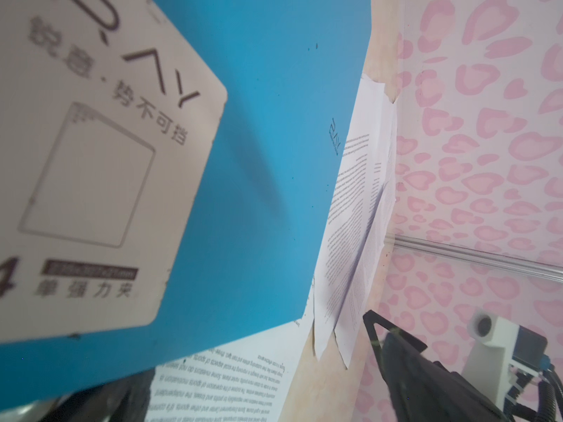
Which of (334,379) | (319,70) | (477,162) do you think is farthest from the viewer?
(477,162)

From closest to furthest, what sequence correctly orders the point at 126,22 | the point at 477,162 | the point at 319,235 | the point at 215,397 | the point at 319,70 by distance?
1. the point at 126,22
2. the point at 215,397
3. the point at 319,70
4. the point at 319,235
5. the point at 477,162

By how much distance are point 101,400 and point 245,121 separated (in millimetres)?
98

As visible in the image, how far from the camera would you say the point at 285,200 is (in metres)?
0.14

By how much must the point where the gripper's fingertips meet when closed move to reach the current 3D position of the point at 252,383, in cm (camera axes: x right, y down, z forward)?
(-1.4, 6.6, 7.5)

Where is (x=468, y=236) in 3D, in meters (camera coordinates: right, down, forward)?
(0.577, 0.073, 0.771)

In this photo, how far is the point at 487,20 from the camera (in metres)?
0.39

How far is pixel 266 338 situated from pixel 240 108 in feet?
0.49

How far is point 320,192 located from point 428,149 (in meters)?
0.53

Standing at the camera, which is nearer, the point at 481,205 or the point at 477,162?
the point at 477,162

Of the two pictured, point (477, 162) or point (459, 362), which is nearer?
point (477, 162)

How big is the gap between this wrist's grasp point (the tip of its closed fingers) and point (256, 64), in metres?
0.11

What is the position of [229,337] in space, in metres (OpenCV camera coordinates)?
(-0.028, 0.062, 0.122)

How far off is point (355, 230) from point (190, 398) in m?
0.30

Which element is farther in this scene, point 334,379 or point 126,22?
point 334,379

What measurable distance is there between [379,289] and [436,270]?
0.25m

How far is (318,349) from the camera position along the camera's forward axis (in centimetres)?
28.9

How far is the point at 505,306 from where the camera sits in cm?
73.1

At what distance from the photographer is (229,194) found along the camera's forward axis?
0.10 m

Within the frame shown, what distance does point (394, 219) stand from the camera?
799mm

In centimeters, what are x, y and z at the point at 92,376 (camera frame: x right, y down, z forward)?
(-5.3, 4.3, 6.2)

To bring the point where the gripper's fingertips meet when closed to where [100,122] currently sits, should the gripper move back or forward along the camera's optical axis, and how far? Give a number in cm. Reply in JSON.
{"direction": "back", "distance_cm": 4.0}

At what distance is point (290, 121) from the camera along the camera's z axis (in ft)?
0.44

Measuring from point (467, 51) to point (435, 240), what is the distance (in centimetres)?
58.3

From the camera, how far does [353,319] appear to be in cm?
45.3

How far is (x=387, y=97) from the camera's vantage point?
41.7 cm

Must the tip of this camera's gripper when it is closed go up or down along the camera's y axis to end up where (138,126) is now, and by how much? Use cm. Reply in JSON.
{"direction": "up", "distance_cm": 7.2}
